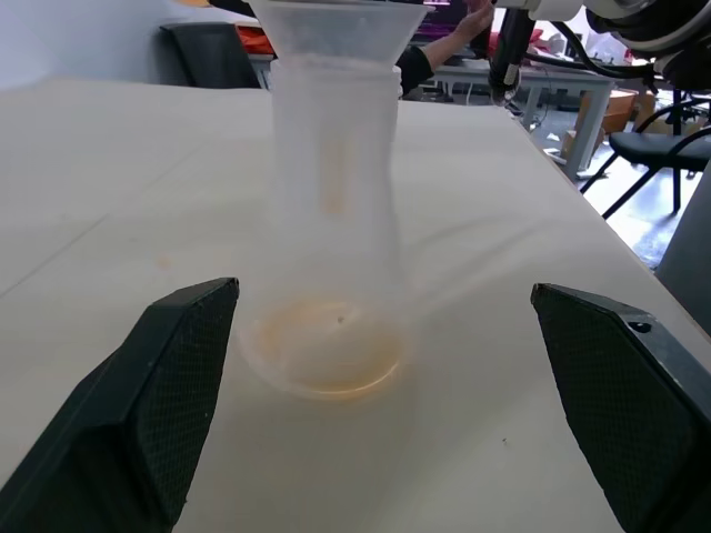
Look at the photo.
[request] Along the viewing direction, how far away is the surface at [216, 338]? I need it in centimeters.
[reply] Looks like 8.4cm.
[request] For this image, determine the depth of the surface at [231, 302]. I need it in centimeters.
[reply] I'd say 9.5cm.
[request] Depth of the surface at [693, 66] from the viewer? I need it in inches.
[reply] 12.6in.
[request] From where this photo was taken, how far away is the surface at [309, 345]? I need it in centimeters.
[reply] Somewhere near 23.7cm.
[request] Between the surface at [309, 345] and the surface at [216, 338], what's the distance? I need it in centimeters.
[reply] roughly 15.6cm
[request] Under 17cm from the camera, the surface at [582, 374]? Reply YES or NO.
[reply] YES.
